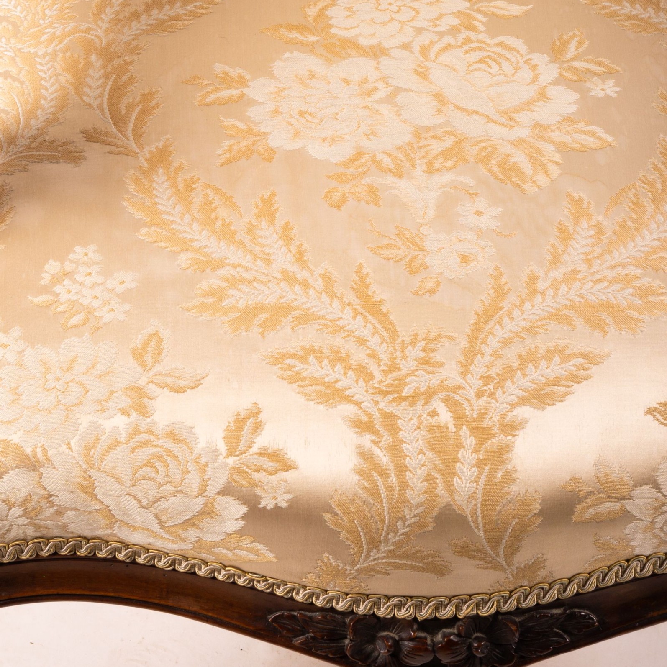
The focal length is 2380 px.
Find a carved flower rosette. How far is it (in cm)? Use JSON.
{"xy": [436, 643], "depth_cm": 126.2}
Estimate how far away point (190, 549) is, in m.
1.25
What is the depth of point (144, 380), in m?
1.22
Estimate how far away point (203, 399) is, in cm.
121.5
